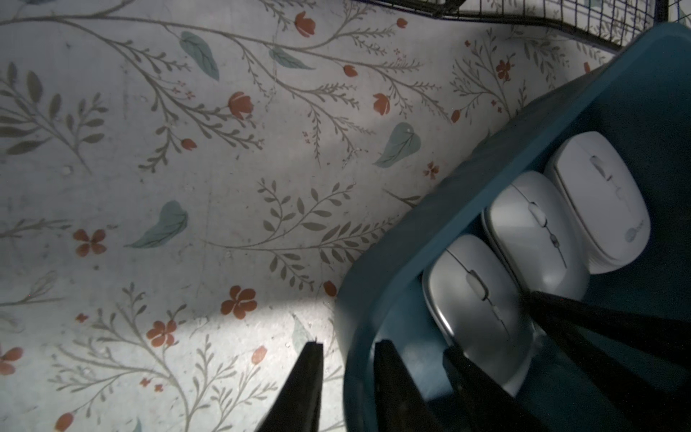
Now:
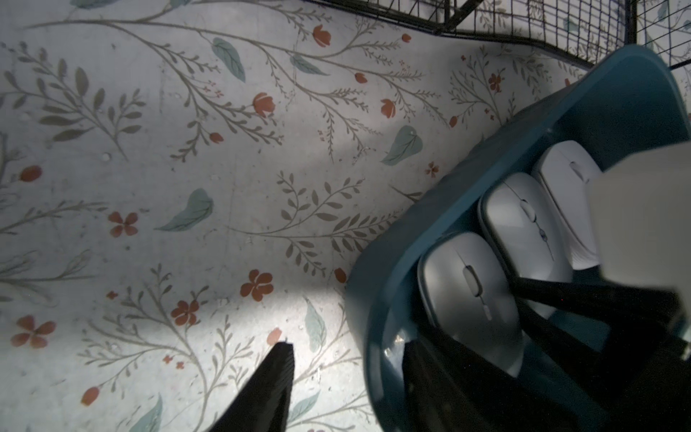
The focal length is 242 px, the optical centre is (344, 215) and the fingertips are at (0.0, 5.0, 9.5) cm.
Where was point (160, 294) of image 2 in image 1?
[134, 315]
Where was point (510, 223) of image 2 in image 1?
[517, 228]
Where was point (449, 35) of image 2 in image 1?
[451, 17]
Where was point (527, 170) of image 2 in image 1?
[540, 168]
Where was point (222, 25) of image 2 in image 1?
[191, 17]
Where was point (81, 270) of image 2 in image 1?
[46, 293]
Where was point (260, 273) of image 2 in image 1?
[242, 289]
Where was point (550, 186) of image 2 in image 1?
[566, 184]
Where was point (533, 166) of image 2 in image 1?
[547, 162]
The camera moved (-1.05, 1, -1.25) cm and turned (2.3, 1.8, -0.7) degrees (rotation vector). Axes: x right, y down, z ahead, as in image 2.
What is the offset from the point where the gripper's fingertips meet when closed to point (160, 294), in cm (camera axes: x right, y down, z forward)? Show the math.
In image 1: (134, 315)
Lens distortion: small
With the camera's turn undone = (134, 315) rotated by (-2.3, -1.8, 0.7) degrees = (115, 327)
Parallax in x = 115 - 160 = -45 px
Pixels from centre = 115 - 344 = -229 px
Depth = (focal length × move right - pixels from centre × move ahead) / parallax = (242 × (-1.05) - (-229) × (-1.25)) / (-45) = (-254.1 - 286.25) / (-45) = -540.35 / (-45) = 12.0 cm
Right of the camera ≈ -9.1 cm
Down from the camera ≈ 3.7 cm
Offset = (right, down, depth) - fingertips = (-9.1, 3.7, 12.0) - (0.0, 5.0, 9.5) = (-9.1, -1.3, 2.5) cm
If I closed now, would that point be between the fingertips? no
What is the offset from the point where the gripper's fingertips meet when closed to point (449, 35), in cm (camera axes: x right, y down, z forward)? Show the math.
In image 1: (451, 17)
Lens distortion: small
With the camera's turn undone = (451, 17) rotated by (-2.3, -1.8, 0.7) degrees = (441, 36)
Parallax in x = 441 - 449 = -8 px, too small to triangulate
Depth ≈ 16.9 cm
Right of the camera ≈ 7.3 cm
Down from the camera ≈ -11.8 cm
Offset = (right, down, depth) - fingertips = (7.3, -11.8, 16.9) - (0.0, 5.0, 9.5) = (7.3, -16.8, 7.4) cm
If I closed now, would that point be between the fingertips? no
